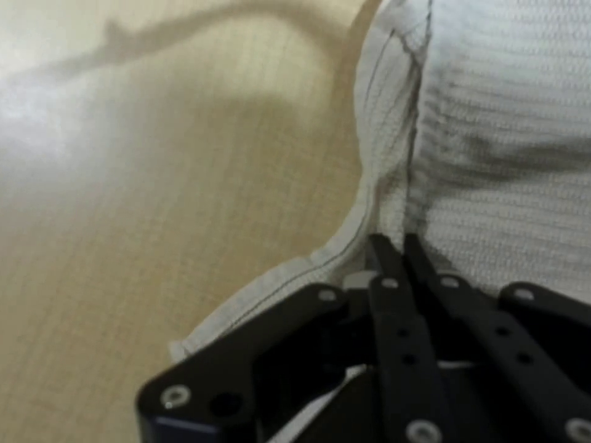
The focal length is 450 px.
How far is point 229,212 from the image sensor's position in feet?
0.65

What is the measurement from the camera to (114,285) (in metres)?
0.20

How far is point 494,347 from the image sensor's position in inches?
3.62

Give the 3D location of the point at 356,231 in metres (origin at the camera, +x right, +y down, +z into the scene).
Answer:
(0.024, 0.004, 0.179)

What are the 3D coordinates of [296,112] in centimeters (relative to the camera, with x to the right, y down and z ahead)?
(0.1, -4.8, 19.7)

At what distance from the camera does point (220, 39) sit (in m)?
0.20

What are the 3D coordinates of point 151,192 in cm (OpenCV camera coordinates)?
(-6.3, -1.3, 20.0)

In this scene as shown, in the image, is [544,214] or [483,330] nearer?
[483,330]

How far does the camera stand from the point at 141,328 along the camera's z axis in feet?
0.66

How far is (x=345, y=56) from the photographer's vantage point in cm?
19.5

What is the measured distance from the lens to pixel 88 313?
201mm

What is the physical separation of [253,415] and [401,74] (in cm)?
14.0

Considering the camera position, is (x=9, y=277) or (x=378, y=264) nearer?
(x=378, y=264)

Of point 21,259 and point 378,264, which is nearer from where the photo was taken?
point 378,264

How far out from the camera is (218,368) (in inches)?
3.69

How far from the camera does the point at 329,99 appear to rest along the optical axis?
19.6 centimetres

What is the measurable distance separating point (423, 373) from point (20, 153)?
196mm

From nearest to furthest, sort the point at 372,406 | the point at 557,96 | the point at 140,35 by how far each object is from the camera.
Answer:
the point at 372,406 < the point at 557,96 < the point at 140,35

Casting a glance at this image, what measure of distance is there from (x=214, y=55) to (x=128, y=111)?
0.04 metres

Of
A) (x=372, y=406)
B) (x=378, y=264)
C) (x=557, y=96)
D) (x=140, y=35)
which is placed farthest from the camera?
(x=140, y=35)

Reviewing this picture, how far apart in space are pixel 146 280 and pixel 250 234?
0.05 metres

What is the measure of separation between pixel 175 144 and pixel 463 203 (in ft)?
0.41

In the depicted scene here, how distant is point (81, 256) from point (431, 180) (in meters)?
0.15
